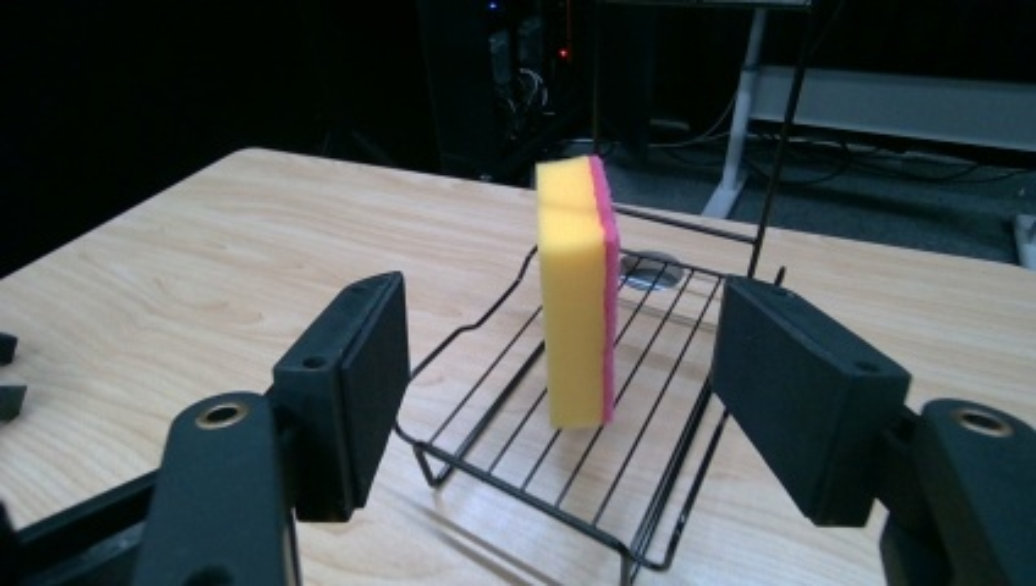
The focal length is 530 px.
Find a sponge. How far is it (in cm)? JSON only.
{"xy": [577, 291], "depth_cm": 20.1}
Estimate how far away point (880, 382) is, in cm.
6.9
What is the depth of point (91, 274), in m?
0.48
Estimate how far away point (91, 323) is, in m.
0.42
